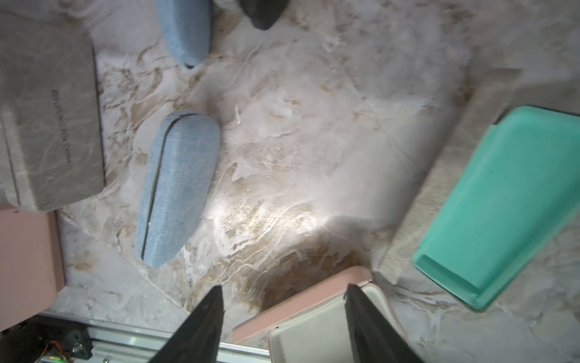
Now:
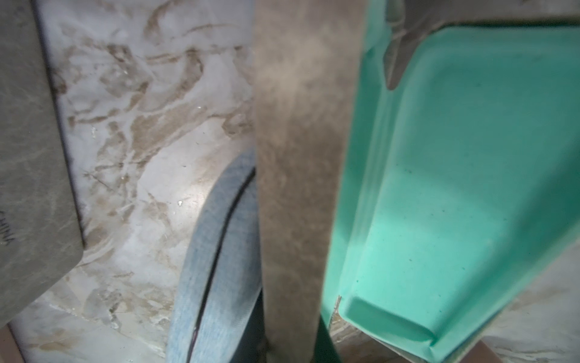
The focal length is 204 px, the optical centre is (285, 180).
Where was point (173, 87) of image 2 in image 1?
[149, 87]
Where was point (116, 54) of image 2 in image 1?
[124, 73]
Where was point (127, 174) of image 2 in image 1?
[128, 136]
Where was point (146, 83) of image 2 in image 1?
[137, 86]
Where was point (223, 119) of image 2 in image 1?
[173, 102]
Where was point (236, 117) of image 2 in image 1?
[179, 100]
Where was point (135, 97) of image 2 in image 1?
[132, 93]
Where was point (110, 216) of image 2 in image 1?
[119, 163]
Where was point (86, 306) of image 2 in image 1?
[103, 231]
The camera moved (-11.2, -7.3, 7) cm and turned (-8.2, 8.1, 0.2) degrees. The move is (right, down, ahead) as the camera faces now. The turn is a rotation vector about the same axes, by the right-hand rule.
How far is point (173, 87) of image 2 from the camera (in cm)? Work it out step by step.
Same point in image 1: (149, 87)
Lens distortion: small, but non-square pixels can throw off triangulation
Depth ≈ 10.6 cm
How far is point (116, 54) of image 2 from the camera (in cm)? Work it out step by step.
Same point in image 1: (124, 73)
Lens distortion: small, but non-square pixels can throw off triangulation
Depth ≈ 10.0 cm
